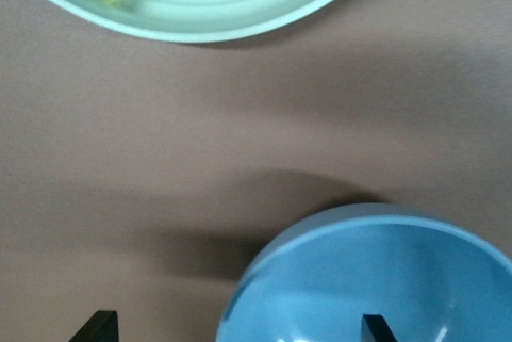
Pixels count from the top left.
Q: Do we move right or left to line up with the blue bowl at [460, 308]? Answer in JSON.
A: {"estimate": "right"}
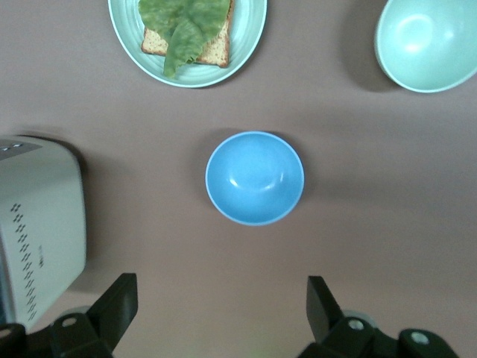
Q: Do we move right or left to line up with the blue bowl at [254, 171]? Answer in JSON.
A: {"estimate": "right"}
